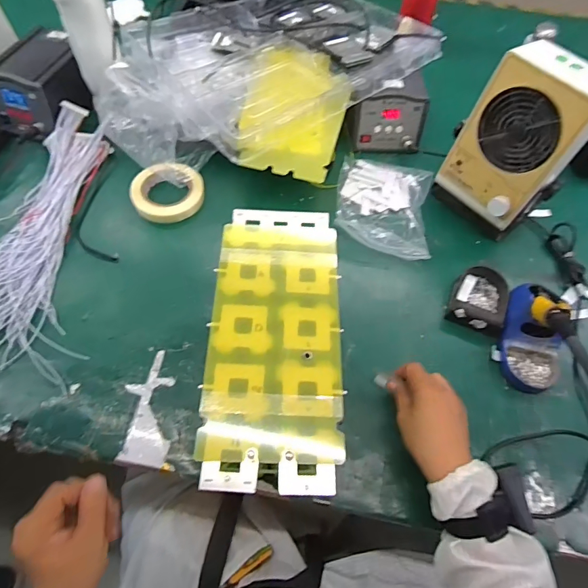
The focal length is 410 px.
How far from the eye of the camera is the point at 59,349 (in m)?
0.55

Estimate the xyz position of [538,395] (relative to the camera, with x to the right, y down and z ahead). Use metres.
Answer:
(0.336, 0.140, 0.564)

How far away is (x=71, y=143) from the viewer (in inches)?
27.92

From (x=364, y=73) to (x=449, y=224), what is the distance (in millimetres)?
293

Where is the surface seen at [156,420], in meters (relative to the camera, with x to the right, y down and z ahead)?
(-0.174, 0.160, 0.521)

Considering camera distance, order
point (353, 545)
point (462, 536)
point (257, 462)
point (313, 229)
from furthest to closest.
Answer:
point (353, 545), point (313, 229), point (462, 536), point (257, 462)

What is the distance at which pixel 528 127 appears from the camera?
0.56 m

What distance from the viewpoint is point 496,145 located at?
1.958 ft

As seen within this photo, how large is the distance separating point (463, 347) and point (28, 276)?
2.074ft

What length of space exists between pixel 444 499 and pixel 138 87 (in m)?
0.71

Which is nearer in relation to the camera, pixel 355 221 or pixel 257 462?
pixel 257 462

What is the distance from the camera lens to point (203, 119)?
0.65 meters

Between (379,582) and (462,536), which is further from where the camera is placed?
(379,582)

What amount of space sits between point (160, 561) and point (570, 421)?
1.945ft

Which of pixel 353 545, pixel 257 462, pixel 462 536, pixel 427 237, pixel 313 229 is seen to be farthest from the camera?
pixel 427 237

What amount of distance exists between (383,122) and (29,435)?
0.72 m

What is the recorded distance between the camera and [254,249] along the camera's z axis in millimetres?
494

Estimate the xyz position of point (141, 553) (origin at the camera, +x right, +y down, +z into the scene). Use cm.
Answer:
(-21.7, 37.0, 58.6)

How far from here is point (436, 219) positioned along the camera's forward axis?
2.252ft

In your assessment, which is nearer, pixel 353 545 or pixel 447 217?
pixel 353 545

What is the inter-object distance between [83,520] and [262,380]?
194 millimetres

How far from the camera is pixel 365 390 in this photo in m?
0.56

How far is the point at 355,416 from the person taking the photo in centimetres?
53.7
